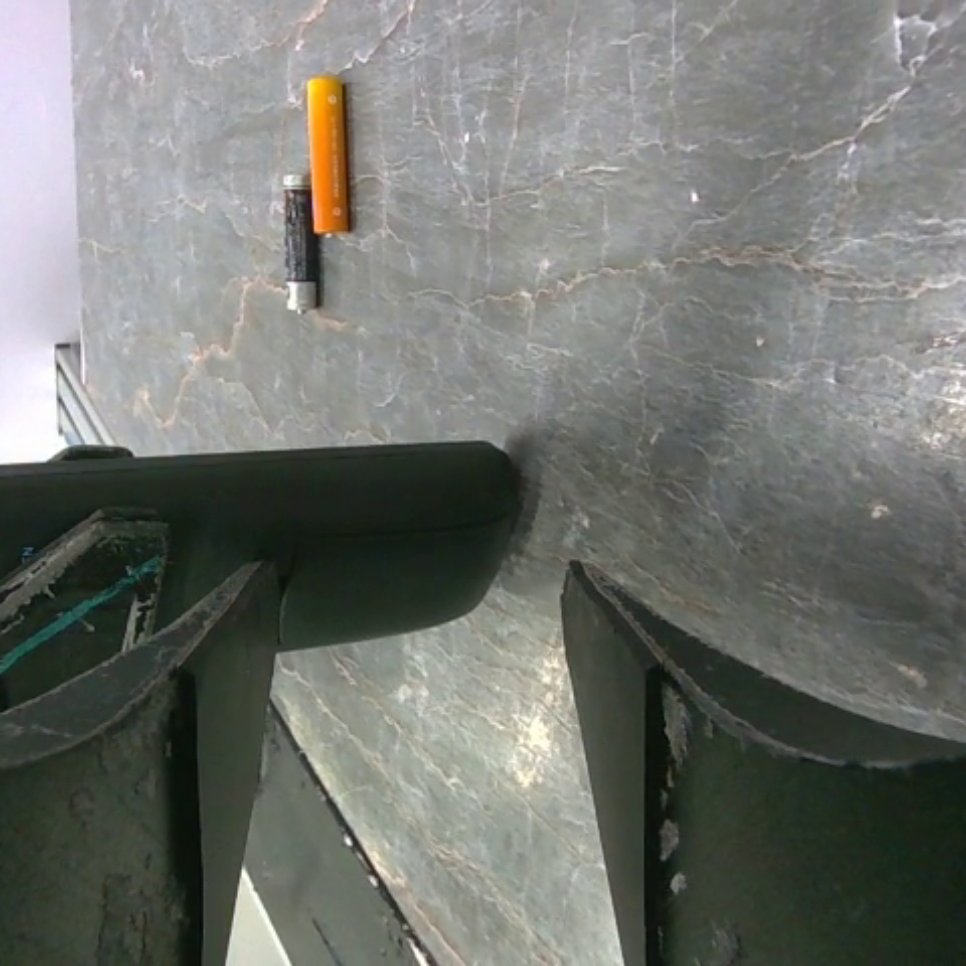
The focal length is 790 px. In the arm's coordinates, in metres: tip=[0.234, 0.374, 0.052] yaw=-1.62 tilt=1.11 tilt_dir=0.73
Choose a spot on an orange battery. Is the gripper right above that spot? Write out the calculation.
Orange battery: pixel (325, 91)
Spot straight below the gripper: (584, 542)
Gap right in the image ≈ -0.095 m
Gap up in the image ≈ 0.113 m
Image right, in the arm's axes = (cos(yaw), sin(yaw)) = (cos(-1.62), sin(-1.62)) = (-0.049, -0.999)
Image up, in the arm's axes = (-sin(yaw), cos(yaw)) = (0.999, -0.049)
Move = gap right × image right + gap up × image up = -0.095 × (-0.049, -0.999) + 0.113 × (0.999, -0.049) = (0.118, 0.089) m
Goal = tip + move = (0.234, 0.374) + (0.118, 0.089) = (0.352, 0.463) m
Distance to move = √(0.118² + 0.089²) = 0.148 m
Lined up (within 0.02 m)? 0.148 ≥ 0.02, so no
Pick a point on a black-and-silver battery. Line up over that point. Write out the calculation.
Black-and-silver battery: pixel (298, 212)
Spot straight below the gripper: (584, 542)
Gap right in the image ≈ -0.116 m
Gap up in the image ≈ 0.083 m
Image right, in the arm's axes = (cos(yaw), sin(yaw)) = (cos(-1.62), sin(-1.62)) = (-0.049, -0.999)
Image up, in the arm's axes = (-sin(yaw), cos(yaw)) = (0.999, -0.049)
Move = gap right × image right + gap up × image up = -0.116 × (-0.049, -0.999) + 0.083 × (0.999, -0.049) = (0.089, 0.112) m
Goal = tip + move = (0.234, 0.374) + (0.089, 0.112) = (0.323, 0.486) m
Distance to move = √(0.089² + 0.112²) = 0.143 m
Lined up already (within 0.02 m)? 0.143 ≥ 0.02, so no
